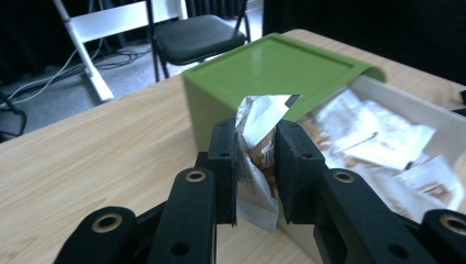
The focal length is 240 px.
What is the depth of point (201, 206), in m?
0.060
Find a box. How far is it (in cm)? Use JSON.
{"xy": [276, 66], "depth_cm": 23.8}
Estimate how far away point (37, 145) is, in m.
0.348
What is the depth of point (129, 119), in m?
0.383
